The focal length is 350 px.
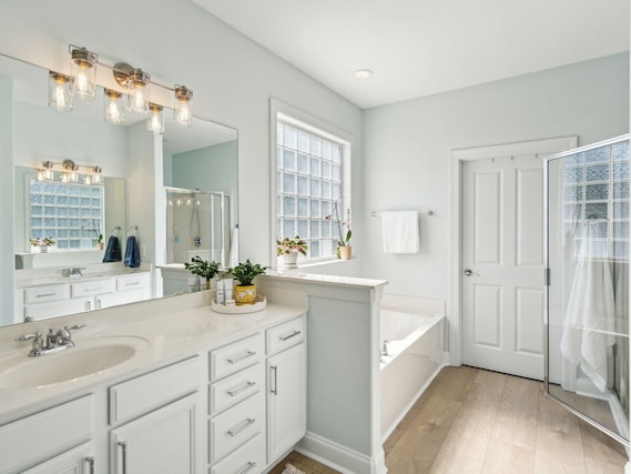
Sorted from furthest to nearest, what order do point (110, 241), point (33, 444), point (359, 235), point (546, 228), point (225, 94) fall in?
1. point (359, 235)
2. point (546, 228)
3. point (225, 94)
4. point (110, 241)
5. point (33, 444)

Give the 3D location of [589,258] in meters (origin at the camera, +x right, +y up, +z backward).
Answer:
(1.84, -0.14, -2.44)

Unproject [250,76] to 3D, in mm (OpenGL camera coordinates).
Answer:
(-455, 1112, -2400)

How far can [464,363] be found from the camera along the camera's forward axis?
11.3 ft

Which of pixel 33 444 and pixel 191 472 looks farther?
pixel 191 472

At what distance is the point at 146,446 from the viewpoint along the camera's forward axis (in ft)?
3.94

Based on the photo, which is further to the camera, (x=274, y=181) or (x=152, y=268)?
(x=274, y=181)

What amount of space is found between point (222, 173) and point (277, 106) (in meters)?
0.77

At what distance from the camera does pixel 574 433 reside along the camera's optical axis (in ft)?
7.68

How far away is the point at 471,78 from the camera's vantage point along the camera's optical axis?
3.12 meters

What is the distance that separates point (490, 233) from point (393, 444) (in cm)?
208

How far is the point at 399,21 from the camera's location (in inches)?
88.4

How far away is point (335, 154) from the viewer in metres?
3.66

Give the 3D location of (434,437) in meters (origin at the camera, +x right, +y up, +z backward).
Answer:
(0.74, -1.26, -2.24)

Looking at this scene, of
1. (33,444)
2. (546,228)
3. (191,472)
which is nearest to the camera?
(33,444)

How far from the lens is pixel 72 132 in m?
1.52

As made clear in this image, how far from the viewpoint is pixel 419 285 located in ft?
11.8

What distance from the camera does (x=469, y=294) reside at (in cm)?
342

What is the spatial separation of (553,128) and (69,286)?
11.8 feet

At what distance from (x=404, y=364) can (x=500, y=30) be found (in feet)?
7.74

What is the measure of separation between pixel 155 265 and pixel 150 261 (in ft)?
0.13

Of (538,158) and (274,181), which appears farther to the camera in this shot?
(538,158)

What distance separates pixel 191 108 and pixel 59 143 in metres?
0.73
